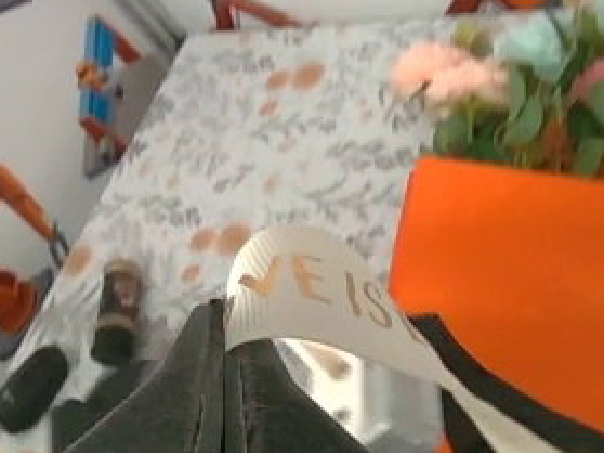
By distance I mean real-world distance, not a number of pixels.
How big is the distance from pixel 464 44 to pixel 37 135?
1.660 ft

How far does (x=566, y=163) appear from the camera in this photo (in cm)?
64.4

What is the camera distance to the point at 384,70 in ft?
2.825

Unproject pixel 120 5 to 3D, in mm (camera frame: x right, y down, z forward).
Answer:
(-232, -281, 1064)

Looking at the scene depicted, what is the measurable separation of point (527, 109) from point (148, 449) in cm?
62.6

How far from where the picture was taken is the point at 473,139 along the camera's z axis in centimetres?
71.7

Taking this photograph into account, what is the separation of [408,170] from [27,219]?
1.567 feet

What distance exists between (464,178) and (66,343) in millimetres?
507

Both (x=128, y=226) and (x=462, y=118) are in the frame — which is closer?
(x=462, y=118)

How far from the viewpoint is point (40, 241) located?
39.86 inches

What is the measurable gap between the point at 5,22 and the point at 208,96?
246mm

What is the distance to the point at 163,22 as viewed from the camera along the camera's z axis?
109.5 centimetres

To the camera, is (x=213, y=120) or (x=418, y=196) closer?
(x=418, y=196)

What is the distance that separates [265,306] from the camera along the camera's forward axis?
149 mm

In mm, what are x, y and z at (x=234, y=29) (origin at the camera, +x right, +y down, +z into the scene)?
(-85, -246, 1059)

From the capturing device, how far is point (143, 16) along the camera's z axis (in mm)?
1077

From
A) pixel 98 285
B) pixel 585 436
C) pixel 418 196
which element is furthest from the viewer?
pixel 98 285

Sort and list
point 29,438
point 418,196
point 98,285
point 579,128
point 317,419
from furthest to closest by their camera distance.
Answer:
point 98,285 > point 29,438 > point 579,128 > point 418,196 > point 317,419

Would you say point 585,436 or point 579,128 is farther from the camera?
point 579,128

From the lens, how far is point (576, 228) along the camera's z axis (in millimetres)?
554

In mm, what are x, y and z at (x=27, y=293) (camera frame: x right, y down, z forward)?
(-331, 81, 1004)

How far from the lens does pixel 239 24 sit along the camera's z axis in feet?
3.444

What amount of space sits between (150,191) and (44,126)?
166 millimetres
